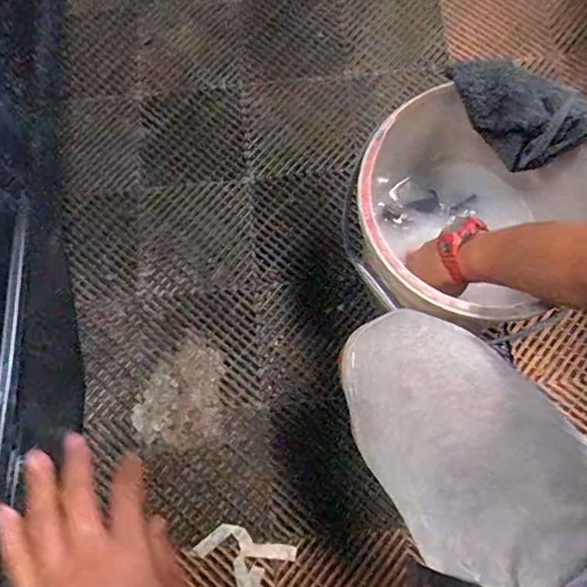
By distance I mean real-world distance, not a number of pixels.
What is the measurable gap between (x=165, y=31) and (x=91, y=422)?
76.8 centimetres

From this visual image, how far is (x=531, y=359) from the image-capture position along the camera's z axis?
0.86m

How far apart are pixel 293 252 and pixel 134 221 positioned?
0.29 metres

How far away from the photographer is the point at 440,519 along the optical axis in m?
0.51

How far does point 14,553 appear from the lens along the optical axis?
347 mm

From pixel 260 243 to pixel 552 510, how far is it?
62.9 cm

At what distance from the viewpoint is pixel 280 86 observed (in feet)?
3.37

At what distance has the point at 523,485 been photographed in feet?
1.55

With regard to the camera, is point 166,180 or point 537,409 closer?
point 537,409

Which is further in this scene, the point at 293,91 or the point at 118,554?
the point at 293,91

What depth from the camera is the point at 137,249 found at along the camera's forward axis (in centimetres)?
96.2

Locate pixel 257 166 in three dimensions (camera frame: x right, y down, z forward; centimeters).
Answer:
(-6.8, -23.7, 99.5)

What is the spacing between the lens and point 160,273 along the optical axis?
3.109 ft

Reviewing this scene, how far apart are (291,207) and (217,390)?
35.0 centimetres

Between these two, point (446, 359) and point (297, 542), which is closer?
point (446, 359)

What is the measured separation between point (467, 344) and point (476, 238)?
0.446ft

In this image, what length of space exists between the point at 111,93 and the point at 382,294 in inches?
26.70

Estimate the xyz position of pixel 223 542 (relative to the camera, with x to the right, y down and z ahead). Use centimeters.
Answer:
(-10.5, 37.8, 82.0)

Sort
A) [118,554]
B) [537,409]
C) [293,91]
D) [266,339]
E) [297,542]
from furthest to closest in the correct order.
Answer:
[293,91] > [266,339] > [297,542] > [537,409] > [118,554]

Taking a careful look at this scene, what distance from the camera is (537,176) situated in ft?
2.34

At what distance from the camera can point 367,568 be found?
802 millimetres

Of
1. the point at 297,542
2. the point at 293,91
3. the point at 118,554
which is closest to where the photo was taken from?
the point at 118,554

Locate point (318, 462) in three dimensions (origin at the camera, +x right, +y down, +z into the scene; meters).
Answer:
(0.040, 0.265, 0.843)
